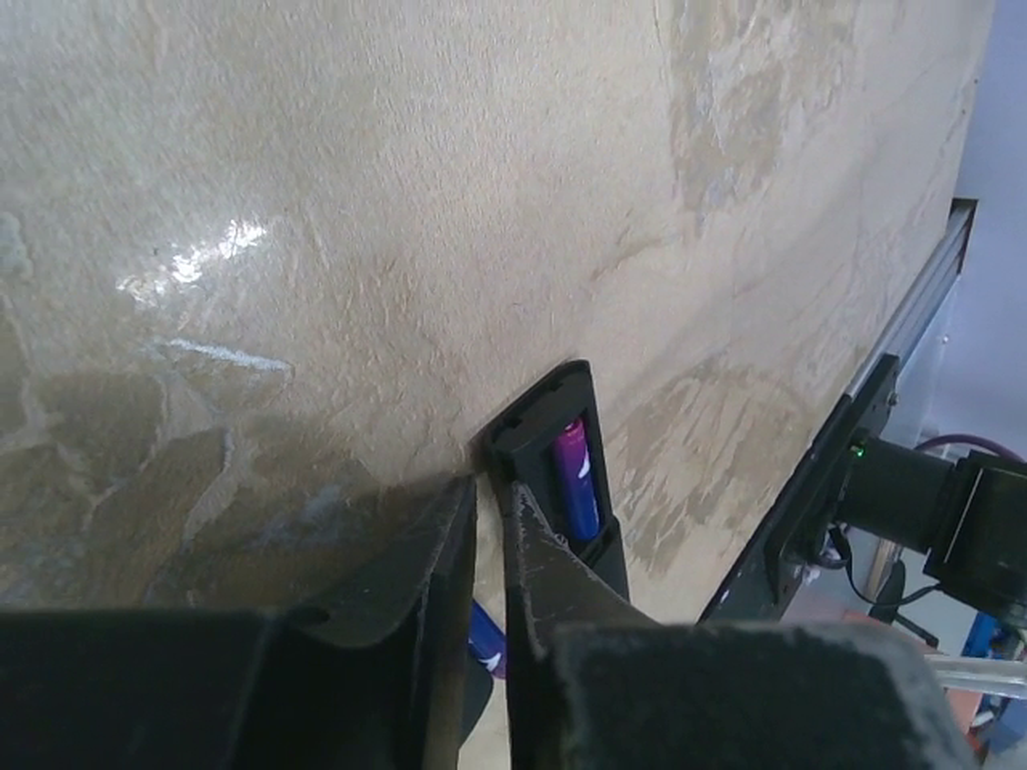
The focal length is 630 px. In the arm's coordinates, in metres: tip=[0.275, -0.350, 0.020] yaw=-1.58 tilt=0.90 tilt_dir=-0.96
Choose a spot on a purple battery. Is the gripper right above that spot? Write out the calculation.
Purple battery: pixel (568, 448)
Where the gripper would land: (475, 485)
Error right in the picture ≈ 0.027 m
Error up in the picture ≈ 0.003 m
Picture right, in the arm's axes = (cos(yaw), sin(yaw)) = (cos(-1.58), sin(-1.58)) = (-0.009, -1.000)
Picture up, in the arm's axes = (-sin(yaw), cos(yaw)) = (1.000, -0.009)
Move = error right × picture right + error up × picture up = 0.027 × (-0.009, -1.000) + 0.003 × (1.000, -0.009) = (0.003, -0.027) m
Target = tip + move = (0.275, -0.350) + (0.003, -0.027) = (0.278, -0.377) m
Distance to move = √(0.003² + (-0.027)²) = 0.027 m
Lined up (within 0.02 m)? 0.027 ≥ 0.02, so no
